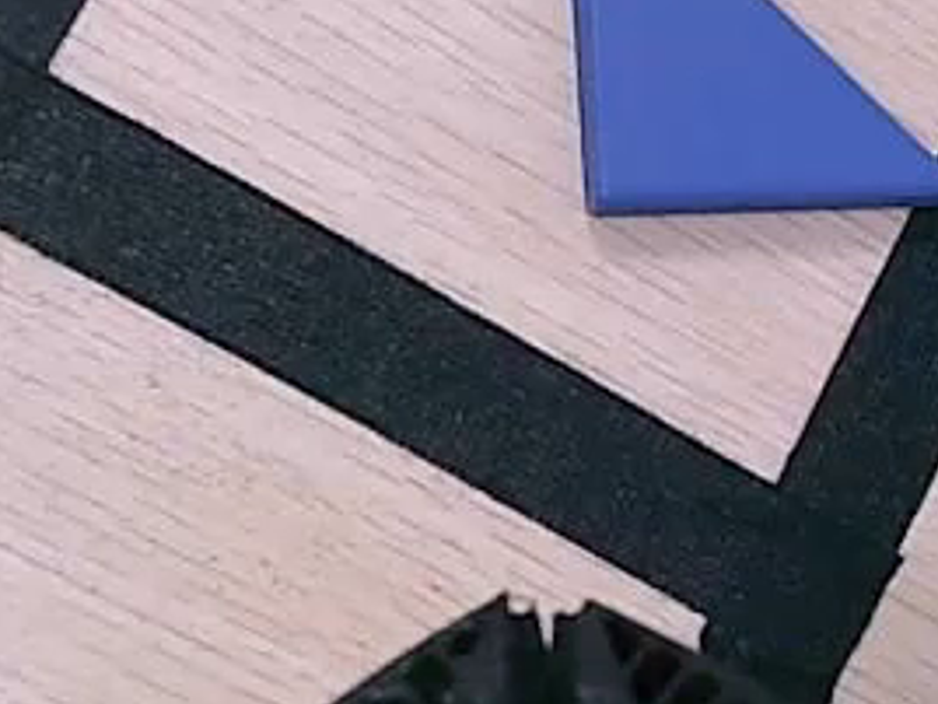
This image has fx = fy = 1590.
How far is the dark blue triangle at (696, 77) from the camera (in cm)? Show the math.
True size ≈ 3.3 cm
Edges: (586, 193), (770, 2)
Size in pixels = √((770 − 586)² + (193 − 2)²) = 265 px
Distance = focal length × true size ÷ size in pixels = 1590 × 3.3 ÷ 265 = 19.8 cm
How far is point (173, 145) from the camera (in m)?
0.188
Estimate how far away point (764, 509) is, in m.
0.200
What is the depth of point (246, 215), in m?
0.189
